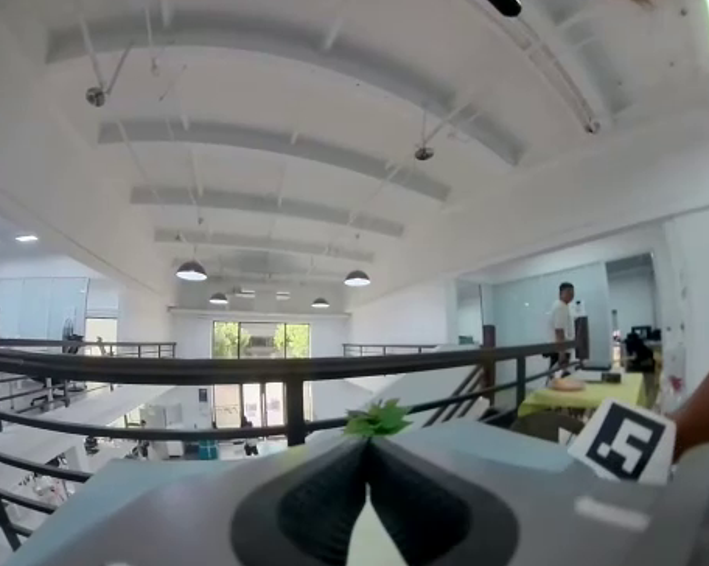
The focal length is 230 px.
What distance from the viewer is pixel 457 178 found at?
3.791m

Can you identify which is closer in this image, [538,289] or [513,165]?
[513,165]

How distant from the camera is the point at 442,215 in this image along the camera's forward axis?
4764mm

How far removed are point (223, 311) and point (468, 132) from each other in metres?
6.341

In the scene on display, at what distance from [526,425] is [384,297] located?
207.20 inches

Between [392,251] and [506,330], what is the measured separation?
11.179 ft

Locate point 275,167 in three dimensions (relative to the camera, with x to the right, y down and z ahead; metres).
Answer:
(-1.263, -1.907, 3.645)

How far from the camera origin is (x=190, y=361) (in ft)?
1.917

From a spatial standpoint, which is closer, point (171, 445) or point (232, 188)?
point (232, 188)

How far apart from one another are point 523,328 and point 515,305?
55.1 cm

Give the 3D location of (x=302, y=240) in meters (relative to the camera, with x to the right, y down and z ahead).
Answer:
(-1.303, -1.092, 5.908)

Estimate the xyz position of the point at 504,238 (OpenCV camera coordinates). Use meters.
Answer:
(2.455, -0.801, 3.514)

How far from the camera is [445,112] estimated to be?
8.023ft

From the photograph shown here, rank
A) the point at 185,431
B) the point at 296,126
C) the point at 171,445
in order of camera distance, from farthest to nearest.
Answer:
the point at 171,445, the point at 296,126, the point at 185,431

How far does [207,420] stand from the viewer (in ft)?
19.616

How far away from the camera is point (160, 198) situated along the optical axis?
145.73 inches

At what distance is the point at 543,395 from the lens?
1.101 m

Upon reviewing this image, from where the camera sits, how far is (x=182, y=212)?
4.282 metres

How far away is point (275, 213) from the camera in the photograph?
14.834 feet

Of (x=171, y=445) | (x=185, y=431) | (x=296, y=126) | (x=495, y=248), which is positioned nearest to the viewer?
(x=185, y=431)

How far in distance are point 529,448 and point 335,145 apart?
3.899 metres

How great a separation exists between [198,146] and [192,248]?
3339 mm

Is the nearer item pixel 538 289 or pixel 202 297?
pixel 538 289
